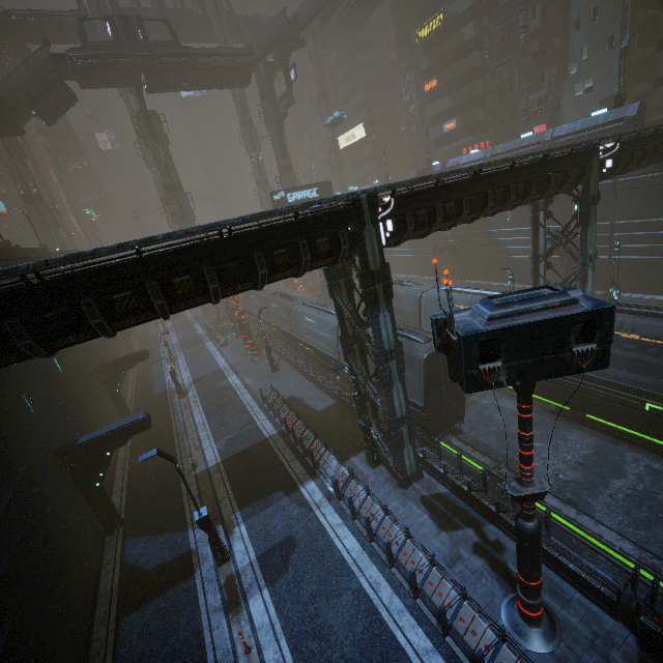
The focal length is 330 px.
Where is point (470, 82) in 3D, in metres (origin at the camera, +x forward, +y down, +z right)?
(42.50, -31.94, 17.86)

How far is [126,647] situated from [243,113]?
206ft

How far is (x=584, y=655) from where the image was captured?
8.46m

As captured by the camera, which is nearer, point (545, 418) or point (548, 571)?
point (548, 571)

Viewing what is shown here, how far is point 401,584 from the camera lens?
10914 millimetres

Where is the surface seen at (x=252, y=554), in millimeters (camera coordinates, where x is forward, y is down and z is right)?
(13109, 8828, -3134)

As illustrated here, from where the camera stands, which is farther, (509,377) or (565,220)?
(565,220)

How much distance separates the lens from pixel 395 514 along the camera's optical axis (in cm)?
1337

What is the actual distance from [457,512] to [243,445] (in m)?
12.3

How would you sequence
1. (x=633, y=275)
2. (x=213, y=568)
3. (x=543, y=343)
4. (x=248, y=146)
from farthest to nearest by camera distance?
(x=248, y=146), (x=633, y=275), (x=213, y=568), (x=543, y=343)

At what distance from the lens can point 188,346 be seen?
41500mm

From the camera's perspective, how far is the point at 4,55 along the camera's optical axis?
4488 cm

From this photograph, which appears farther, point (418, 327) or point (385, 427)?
point (418, 327)

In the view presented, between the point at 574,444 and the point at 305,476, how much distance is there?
13.1m

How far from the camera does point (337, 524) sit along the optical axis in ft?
44.3

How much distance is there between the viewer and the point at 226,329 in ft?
147

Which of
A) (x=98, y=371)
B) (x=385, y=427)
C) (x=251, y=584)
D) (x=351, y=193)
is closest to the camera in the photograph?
(x=351, y=193)

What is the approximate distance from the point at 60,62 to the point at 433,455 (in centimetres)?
4647

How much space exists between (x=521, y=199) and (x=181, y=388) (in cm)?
2679

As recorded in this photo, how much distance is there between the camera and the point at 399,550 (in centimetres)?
1144

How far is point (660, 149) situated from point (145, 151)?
5663 cm

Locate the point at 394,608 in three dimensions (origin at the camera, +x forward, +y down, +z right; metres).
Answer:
(10.34, 8.64, 1.95)

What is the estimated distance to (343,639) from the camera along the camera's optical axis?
9.88 metres
